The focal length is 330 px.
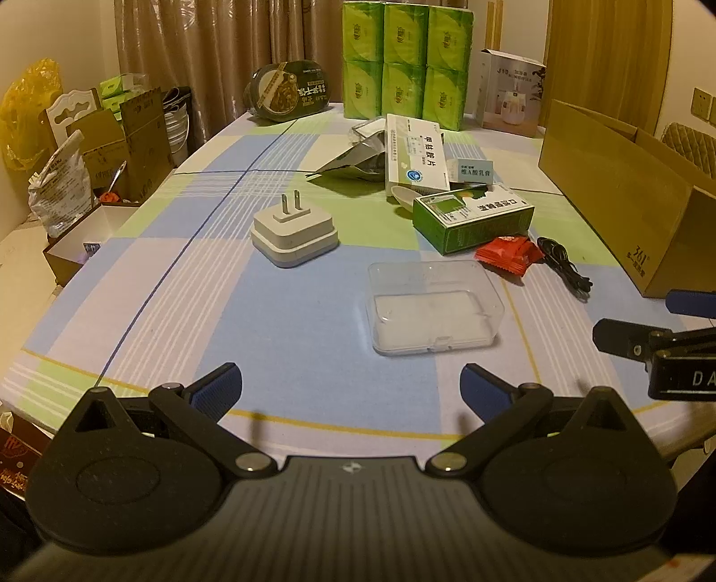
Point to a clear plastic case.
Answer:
(432, 307)

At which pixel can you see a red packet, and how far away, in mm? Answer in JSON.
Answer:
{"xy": [508, 255], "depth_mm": 257}

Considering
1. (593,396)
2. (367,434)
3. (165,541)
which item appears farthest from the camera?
(367,434)

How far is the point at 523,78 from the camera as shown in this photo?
545 millimetres

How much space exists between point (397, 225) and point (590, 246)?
232 mm

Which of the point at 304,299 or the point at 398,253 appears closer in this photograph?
the point at 304,299

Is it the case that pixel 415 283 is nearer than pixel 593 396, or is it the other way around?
pixel 593 396

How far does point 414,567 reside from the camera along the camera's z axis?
0.035 metres

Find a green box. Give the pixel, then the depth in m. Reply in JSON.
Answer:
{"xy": [472, 217], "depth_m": 0.277}

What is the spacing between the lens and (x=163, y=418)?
75 millimetres

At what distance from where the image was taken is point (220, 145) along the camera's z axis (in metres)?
0.521

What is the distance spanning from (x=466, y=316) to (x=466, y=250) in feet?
0.285

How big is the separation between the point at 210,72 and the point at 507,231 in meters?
1.696

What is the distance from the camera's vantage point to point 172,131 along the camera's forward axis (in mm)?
1255

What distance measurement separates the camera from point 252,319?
8.86 inches

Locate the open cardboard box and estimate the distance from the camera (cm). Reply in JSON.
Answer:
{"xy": [627, 197], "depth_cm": 26.3}

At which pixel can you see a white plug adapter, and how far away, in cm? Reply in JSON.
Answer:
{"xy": [293, 233], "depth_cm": 25.8}

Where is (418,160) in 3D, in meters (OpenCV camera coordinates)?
(0.076, -0.144, 0.360)

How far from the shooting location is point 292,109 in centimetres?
61.6

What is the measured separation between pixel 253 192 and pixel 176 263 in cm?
14.9

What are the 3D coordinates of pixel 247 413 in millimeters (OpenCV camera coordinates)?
(-58, 71, 169)

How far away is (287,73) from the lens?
1.889 ft

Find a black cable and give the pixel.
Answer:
(564,269)
